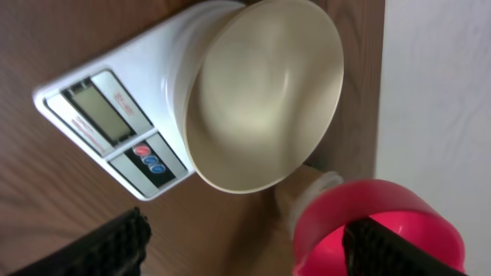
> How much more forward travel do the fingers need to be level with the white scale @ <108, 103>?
130 mm.
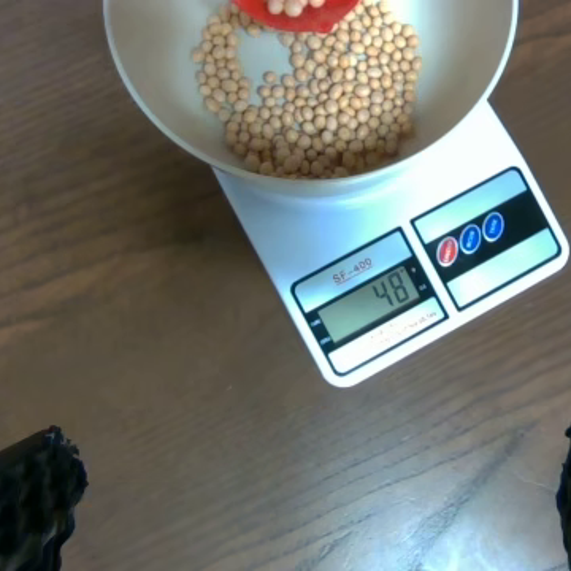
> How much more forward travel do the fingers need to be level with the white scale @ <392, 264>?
180 mm.
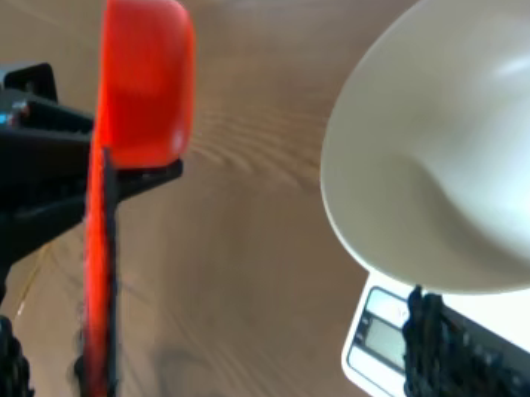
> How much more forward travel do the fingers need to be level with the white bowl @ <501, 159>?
168 mm.
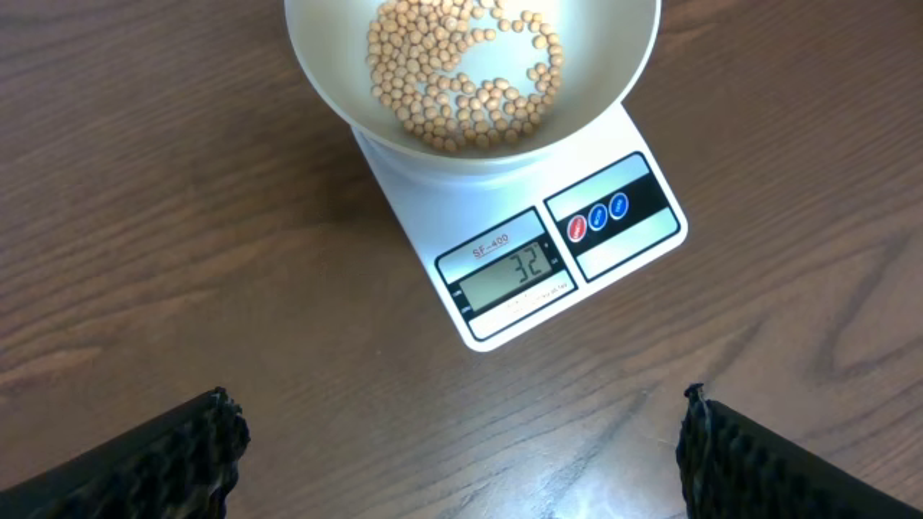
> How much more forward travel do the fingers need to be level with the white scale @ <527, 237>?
181 mm.
